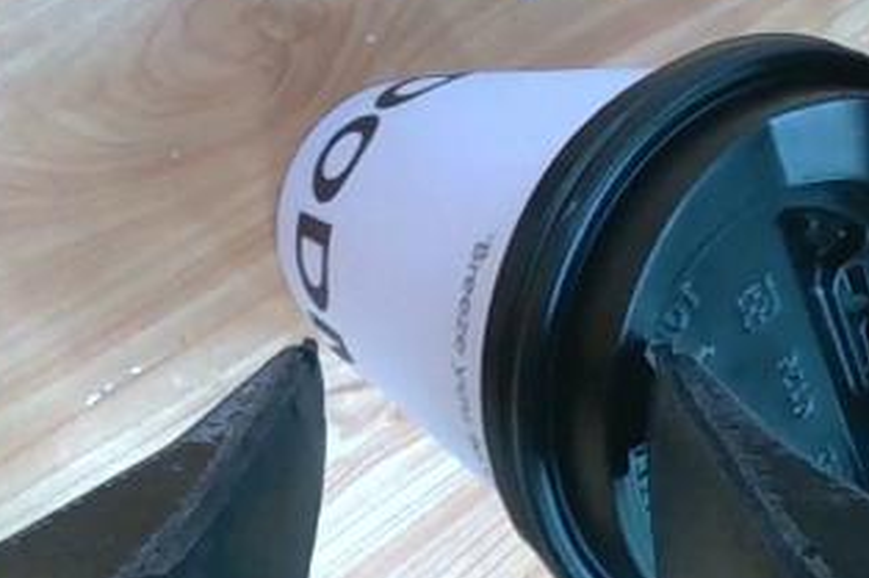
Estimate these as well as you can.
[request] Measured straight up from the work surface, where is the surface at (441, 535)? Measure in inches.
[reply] It's 0.0 inches up.
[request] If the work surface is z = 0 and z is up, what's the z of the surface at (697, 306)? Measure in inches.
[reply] Its height is 4.7 inches.
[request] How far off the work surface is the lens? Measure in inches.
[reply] It's 8.9 inches up.
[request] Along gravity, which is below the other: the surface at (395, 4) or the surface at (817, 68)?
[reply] The surface at (395, 4) is lower.
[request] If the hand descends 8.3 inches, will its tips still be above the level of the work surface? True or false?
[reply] False.
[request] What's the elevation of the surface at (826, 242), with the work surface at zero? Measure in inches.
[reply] It's 4.7 inches up.
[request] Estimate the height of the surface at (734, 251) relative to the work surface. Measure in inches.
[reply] Its height is 4.7 inches.
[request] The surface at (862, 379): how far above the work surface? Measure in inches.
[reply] It's 4.7 inches up.
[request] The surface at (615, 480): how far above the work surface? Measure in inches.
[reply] It's 4.7 inches up.
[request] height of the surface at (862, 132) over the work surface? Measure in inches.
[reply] It's 4.8 inches up.
